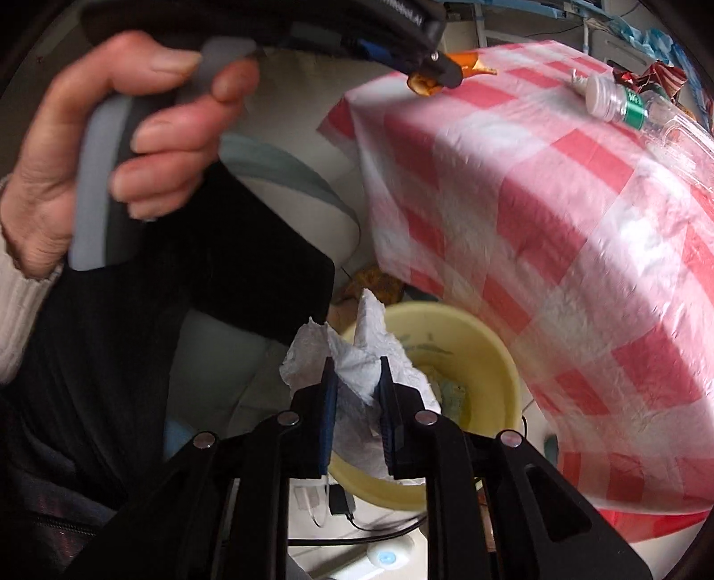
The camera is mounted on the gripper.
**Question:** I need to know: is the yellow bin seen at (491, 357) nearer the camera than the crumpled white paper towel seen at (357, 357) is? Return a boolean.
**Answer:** False

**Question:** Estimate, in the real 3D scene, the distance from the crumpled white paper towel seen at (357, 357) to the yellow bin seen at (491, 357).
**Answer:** 21.4 cm

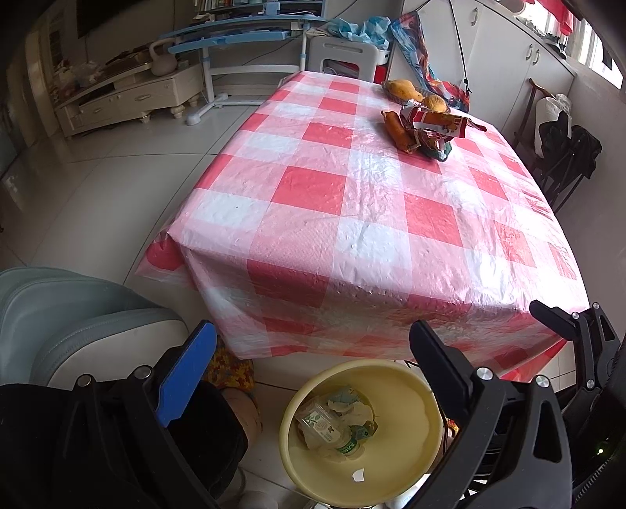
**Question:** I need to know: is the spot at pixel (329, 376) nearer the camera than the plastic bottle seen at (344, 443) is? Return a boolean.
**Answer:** True

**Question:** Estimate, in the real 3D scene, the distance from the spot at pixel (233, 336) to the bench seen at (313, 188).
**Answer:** 20.7 cm

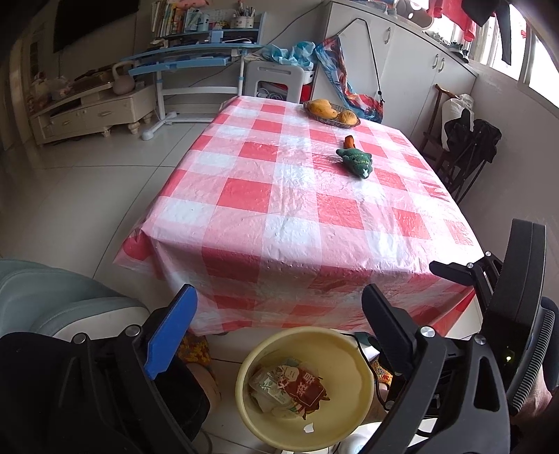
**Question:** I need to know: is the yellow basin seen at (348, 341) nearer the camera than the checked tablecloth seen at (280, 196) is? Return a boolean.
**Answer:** False

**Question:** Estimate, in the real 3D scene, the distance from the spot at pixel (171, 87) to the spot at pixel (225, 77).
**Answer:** 42.9 cm

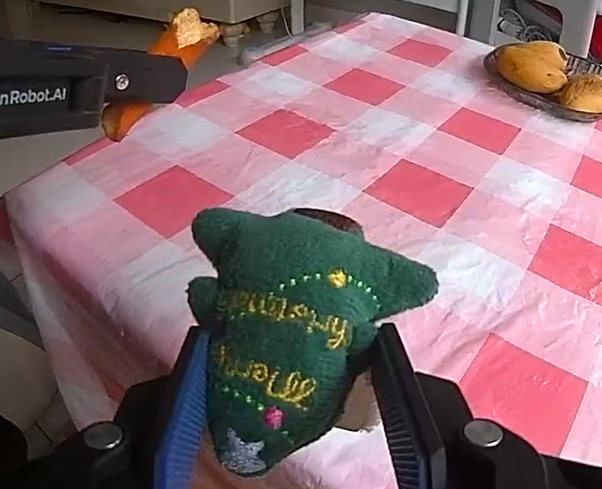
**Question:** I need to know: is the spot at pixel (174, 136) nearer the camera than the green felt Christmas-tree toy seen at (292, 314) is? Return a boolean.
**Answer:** False

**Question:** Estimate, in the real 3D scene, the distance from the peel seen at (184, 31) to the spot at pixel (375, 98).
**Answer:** 26.1 cm

